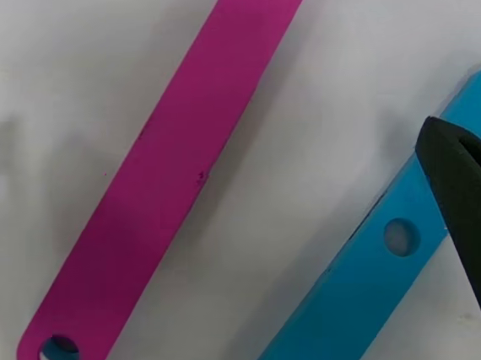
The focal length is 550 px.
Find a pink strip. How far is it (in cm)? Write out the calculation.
Location: (162, 174)
Opposite edges: (131, 149), (201, 188)
Size in the image = sqrt((201 - 131)^2 + (188 - 149)^2) = 80 px
Actual size ≈ 2.0 cm
Depth = focal length * actual size / size in the image = 550 * 2.0 / 80 = 13.8 cm
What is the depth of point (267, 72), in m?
0.154
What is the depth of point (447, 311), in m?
0.145
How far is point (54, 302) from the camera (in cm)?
12.8
